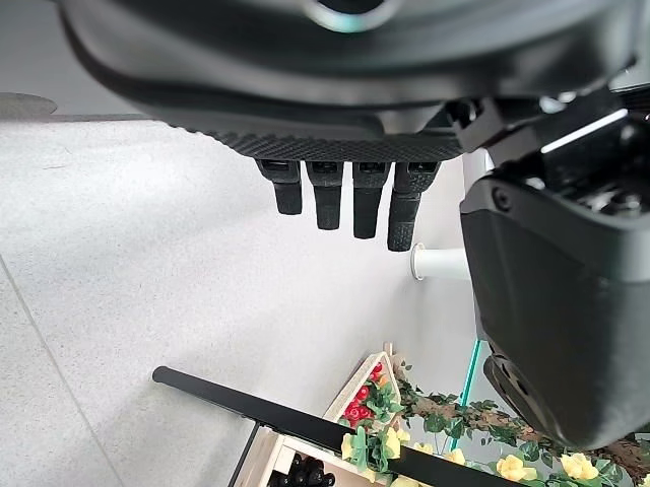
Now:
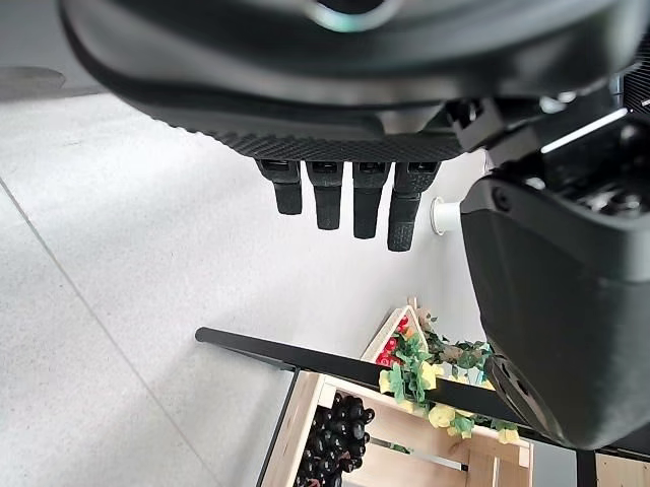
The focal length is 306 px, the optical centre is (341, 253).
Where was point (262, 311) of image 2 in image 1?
[230, 351]
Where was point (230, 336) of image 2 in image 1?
[190, 379]
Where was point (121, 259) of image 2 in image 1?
[85, 288]
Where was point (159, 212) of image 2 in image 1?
[134, 242]
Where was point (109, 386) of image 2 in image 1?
[49, 426]
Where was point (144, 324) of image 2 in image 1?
[99, 359]
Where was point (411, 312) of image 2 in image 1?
[386, 359]
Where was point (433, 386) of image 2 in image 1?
[397, 454]
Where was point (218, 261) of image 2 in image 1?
[190, 295]
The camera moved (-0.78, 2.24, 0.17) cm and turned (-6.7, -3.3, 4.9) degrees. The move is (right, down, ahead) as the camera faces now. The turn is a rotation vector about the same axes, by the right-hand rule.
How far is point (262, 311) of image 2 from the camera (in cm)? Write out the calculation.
Match in image 1: (230, 351)
Lens distortion: small
With the camera's turn undone = (230, 351) rotated by (6.7, 3.3, -4.9) degrees = (259, 319)
Parallax in y = 319 - 311 = 8 px, too small to triangulate
Depth by eye: about 81.3 cm
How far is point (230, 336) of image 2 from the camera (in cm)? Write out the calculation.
Match in image 1: (190, 379)
Lens distortion: small
With the camera's turn undone = (190, 379) rotated by (6.7, 3.3, -4.9) degrees = (226, 347)
Parallax in y = 347 - 336 = 11 px
Pixels from centre = 347 - 253 = 94 px
Depth = (focal length * move down - pixels from centre * move ahead) / parallax = (306 * 2.24 - 94 * 0.17) / 11 = (685.44 - 15.98) / 11 = 669.46 / 11 = 60.9 cm
